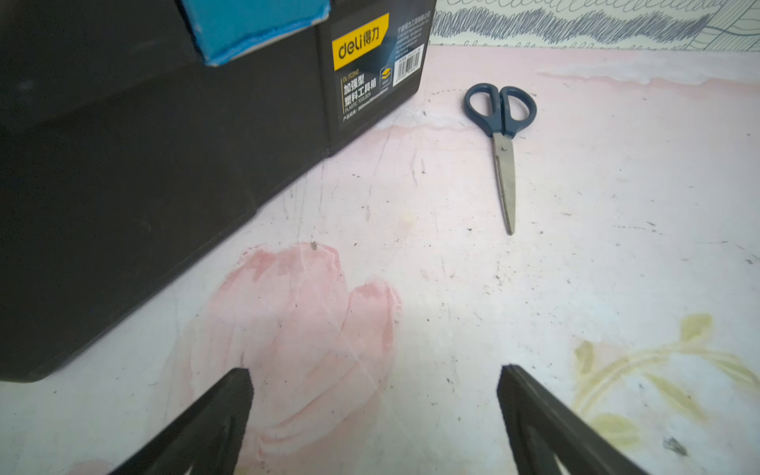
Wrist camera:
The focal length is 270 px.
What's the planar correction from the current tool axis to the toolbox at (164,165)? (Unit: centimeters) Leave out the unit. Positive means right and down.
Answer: -9.0, -6.0
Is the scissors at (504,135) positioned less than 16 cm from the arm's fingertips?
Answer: No.
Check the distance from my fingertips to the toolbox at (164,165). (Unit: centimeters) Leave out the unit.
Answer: 12.0
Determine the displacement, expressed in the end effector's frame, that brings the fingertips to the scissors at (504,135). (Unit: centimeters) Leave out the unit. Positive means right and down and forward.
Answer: 11.6, -5.2, 18.6
